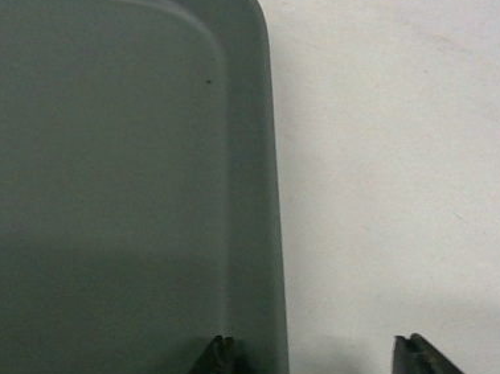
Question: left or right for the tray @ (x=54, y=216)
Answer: left

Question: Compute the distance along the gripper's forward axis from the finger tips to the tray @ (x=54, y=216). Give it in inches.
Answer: 0.8 in

